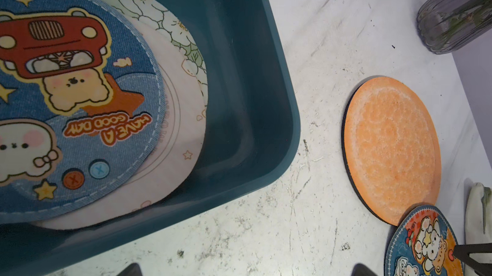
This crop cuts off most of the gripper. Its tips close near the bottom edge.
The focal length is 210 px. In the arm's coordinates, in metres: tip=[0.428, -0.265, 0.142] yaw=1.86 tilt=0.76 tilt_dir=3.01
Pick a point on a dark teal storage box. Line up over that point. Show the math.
Dark teal storage box: pixel (222, 8)
Going straight down, the gripper lands at: (208, 238)
Gap right in the picture ≈ 0.004 m
Gap up in the picture ≈ 0.226 m
Picture right, in the arm's axes = (cos(yaw), sin(yaw)) = (cos(1.86), sin(1.86)) = (-0.285, 0.958)
Picture up, in the arm's axes = (-sin(yaw), cos(yaw)) = (-0.958, -0.285)
Move = gap right × picture right + gap up × picture up = 0.004 × (-0.285, 0.958) + 0.226 × (-0.958, -0.285) = (-0.218, -0.061) m
New position = tip + move = (0.428, -0.265) + (-0.218, -0.061) = (0.210, -0.326) m
Length of the move = √((-0.218)² + (-0.061)²) = 0.226 m
Lined up before moving (within 0.02 m)? 0.226 ≥ 0.02, so no
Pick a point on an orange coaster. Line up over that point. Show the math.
Orange coaster: pixel (390, 141)
Going straight down, the gripper lands at: (208, 238)
Gap right in the picture ≈ 0.267 m
Gap up in the picture ≈ 0.117 m
Picture right, in the arm's axes = (cos(yaw), sin(yaw)) = (cos(1.86), sin(1.86)) = (-0.285, 0.958)
Picture up, in the arm's axes = (-sin(yaw), cos(yaw)) = (-0.958, -0.285)
Move = gap right × picture right + gap up × picture up = 0.267 × (-0.285, 0.958) + 0.117 × (-0.958, -0.285) = (-0.188, 0.222) m
New position = tip + move = (0.428, -0.265) + (-0.188, 0.222) = (0.240, -0.043) m
Length of the move = √((-0.188)² + 0.222²) = 0.291 m
Lined up before moving (within 0.02 m)? 0.291 ≥ 0.02, so no
